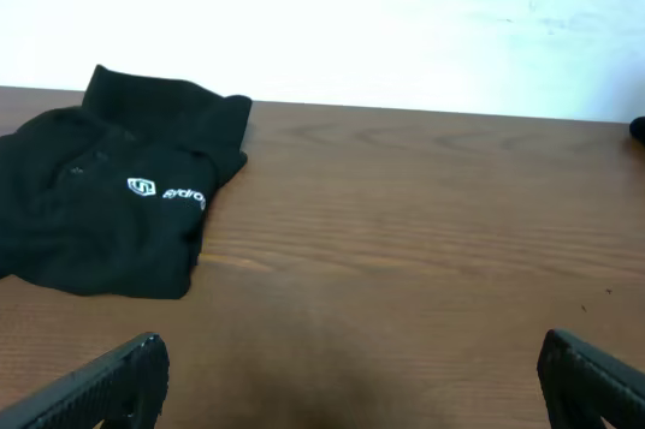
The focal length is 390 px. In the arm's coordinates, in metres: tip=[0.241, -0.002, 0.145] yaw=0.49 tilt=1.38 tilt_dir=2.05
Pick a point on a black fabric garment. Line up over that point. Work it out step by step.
Black fabric garment: at (87, 189)
Going straight down, the gripper lands: below the picture
Offset right in the picture ≈ -0.207 m
Offset up in the picture ≈ 0.213 m
Picture right, in the arm's axes = (cos(yaw), sin(yaw)) = (cos(0.49), sin(0.49)) = (0.882, 0.471)
Picture up, in the arm's axes = (-sin(yaw), cos(yaw)) = (-0.471, 0.882)
Move = offset right × picture right + offset up × picture up = -0.207 × (0.882, 0.471) + 0.213 × (-0.471, 0.882) = (-0.283, 0.090) m
New position = tip + move = (0.241, -0.002) + (-0.283, 0.090) = (-0.042, 0.088) m
Length of the move = √((-0.283)² + 0.090²) = 0.297 m
Lined up before moving (within 0.02 m)? 0.297 ≥ 0.02, so no
